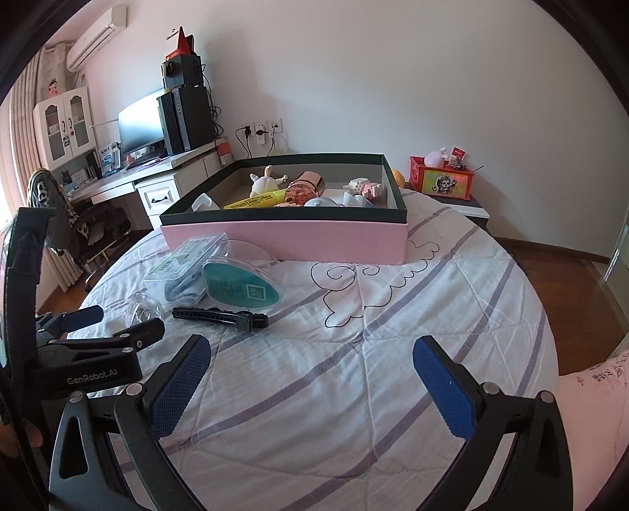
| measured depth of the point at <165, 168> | 90.1 cm |
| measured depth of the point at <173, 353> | 16.5 cm |
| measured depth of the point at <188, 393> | 8.1 cm |
